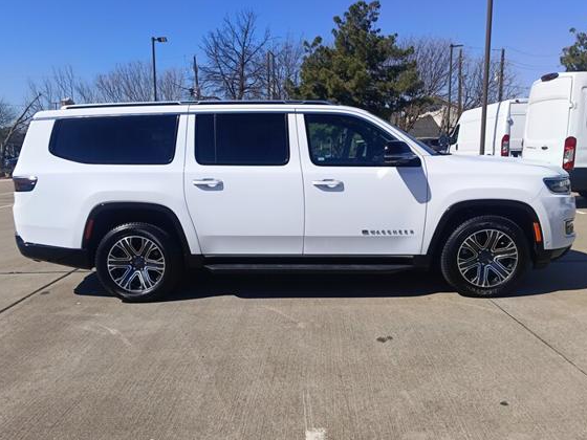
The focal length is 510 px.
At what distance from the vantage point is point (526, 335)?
4.24m

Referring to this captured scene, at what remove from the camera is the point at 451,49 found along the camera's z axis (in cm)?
3429

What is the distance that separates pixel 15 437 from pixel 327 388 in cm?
190

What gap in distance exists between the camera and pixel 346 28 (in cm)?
2670

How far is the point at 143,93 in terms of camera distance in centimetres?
3693

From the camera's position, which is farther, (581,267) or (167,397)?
(581,267)

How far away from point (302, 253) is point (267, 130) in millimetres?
1261

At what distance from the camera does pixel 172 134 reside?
5.07m

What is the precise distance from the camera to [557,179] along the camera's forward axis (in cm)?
515

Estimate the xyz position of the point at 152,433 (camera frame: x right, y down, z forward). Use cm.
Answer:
(-81, 123, 292)

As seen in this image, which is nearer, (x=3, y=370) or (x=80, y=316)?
(x=3, y=370)

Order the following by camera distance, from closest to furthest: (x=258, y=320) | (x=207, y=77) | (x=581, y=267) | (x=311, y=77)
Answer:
(x=258, y=320) → (x=581, y=267) → (x=311, y=77) → (x=207, y=77)

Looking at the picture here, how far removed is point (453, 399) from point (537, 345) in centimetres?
122

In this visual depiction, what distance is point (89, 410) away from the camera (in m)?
3.17

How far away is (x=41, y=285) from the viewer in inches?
234

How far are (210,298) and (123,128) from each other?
1.93m

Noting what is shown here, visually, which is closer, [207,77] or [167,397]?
[167,397]

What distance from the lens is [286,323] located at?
4.57m

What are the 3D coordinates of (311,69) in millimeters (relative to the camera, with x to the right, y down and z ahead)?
(954, -7859, 27039)

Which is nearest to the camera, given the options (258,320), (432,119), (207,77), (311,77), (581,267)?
(258,320)

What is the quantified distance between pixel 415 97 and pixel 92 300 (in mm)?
24482

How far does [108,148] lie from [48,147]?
0.61 m

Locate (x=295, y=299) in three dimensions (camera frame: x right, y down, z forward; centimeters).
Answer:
(2, 81, 523)
